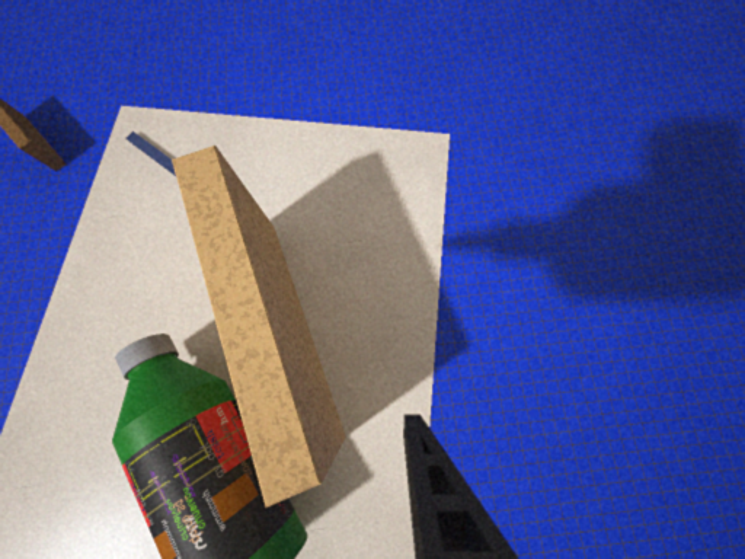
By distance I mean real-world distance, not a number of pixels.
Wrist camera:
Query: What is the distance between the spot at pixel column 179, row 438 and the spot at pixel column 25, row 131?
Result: 10.6 in
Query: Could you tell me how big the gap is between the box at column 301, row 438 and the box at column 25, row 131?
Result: 6.6 in
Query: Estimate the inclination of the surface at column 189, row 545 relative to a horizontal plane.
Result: 6 degrees
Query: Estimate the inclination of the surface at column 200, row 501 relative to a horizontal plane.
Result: 15 degrees
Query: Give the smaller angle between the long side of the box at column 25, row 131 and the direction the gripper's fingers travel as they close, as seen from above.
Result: 45 degrees
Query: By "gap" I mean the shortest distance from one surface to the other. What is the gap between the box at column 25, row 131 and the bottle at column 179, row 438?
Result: 7.3 in
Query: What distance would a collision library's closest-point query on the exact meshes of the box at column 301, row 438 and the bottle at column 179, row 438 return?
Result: 0.7 in
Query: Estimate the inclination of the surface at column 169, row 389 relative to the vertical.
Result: 46 degrees
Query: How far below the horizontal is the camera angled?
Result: 75 degrees
